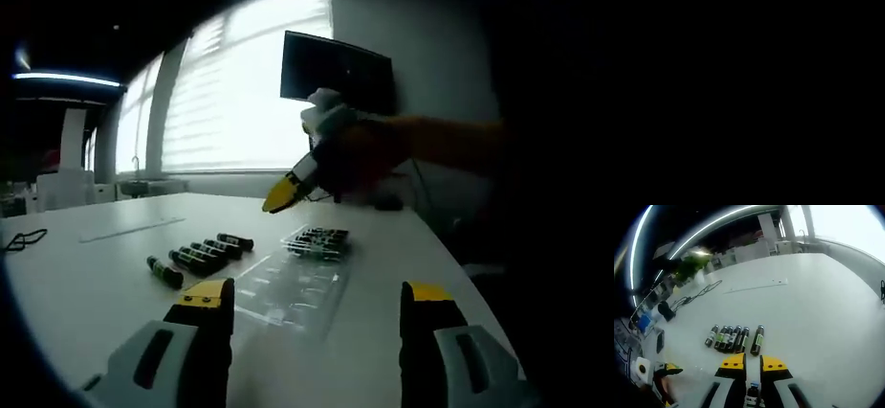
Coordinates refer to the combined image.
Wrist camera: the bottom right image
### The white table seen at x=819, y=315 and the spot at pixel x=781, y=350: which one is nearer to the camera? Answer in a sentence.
Measured from the camera, the closer of the white table seen at x=819, y=315 and the spot at pixel x=781, y=350 is the spot at pixel x=781, y=350.

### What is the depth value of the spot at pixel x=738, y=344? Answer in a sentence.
Measured from the camera, the spot at pixel x=738, y=344 is 19.0 centimeters away.

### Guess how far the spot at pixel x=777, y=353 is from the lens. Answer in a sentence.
Along the camera's viewing axis, the spot at pixel x=777, y=353 is 16.2 centimeters out.

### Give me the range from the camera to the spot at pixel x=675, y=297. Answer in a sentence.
Along the camera's viewing axis, the spot at pixel x=675, y=297 is 89.3 centimeters out.

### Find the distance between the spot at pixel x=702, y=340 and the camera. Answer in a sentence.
The depth of the spot at pixel x=702, y=340 is 25.3 centimeters.

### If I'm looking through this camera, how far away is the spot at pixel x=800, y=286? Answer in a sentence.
The camera sees the spot at pixel x=800, y=286 at a depth of 30.1 centimeters.

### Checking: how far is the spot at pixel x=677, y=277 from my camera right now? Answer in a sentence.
The depth at the spot at pixel x=677, y=277 is 64.0 centimeters.

